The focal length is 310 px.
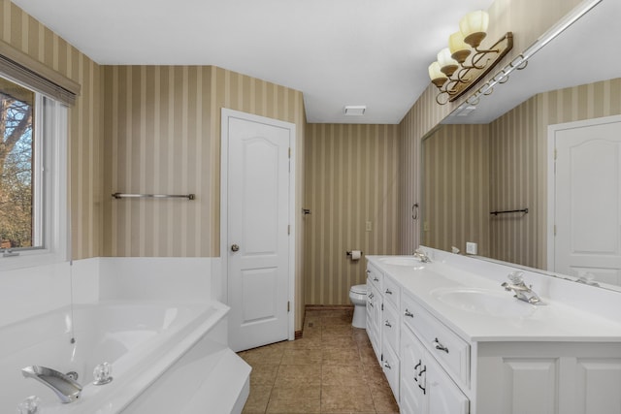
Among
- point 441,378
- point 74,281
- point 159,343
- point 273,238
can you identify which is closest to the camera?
point 441,378

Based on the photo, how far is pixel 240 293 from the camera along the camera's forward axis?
2596mm

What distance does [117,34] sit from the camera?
202cm

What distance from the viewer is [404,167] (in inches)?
142

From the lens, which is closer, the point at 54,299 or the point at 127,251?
the point at 54,299

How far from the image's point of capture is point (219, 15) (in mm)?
1820

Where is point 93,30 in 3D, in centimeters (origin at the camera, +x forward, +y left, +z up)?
(198, 140, 114)

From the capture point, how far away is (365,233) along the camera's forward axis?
3824 millimetres

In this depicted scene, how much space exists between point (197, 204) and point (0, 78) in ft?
4.27

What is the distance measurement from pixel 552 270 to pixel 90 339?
2.59m

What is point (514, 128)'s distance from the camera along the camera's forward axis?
153 cm

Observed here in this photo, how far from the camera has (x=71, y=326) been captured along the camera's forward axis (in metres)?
1.92

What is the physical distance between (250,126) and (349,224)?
1813 millimetres

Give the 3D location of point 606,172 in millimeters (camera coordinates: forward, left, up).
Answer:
(1049, -1014, 119)

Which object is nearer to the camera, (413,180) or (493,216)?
(493,216)

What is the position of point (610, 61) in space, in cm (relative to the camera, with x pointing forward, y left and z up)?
(104, -101, 49)

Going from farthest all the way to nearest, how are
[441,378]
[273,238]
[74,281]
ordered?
[273,238] > [74,281] > [441,378]

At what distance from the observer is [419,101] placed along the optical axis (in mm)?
2988

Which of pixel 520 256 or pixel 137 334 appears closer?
pixel 520 256

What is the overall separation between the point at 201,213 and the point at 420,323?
5.82 ft

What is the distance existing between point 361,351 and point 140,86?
2827 millimetres

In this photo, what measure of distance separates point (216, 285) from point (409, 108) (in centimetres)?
261

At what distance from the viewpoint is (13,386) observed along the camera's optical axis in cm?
146
